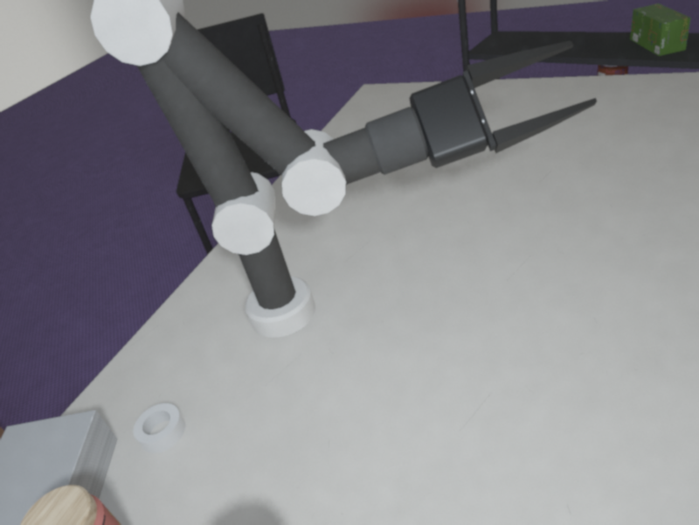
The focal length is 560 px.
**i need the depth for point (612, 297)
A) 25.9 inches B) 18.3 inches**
A

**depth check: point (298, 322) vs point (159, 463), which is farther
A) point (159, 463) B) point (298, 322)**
B

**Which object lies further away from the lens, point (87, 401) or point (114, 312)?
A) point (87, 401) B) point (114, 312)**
B

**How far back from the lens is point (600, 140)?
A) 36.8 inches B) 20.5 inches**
A

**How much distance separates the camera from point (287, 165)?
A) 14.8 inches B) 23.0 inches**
B

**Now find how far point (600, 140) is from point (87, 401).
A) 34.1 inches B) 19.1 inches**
A

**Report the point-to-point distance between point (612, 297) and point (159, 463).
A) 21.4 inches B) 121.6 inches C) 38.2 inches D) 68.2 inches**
A

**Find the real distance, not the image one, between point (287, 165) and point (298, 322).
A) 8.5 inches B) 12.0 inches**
A

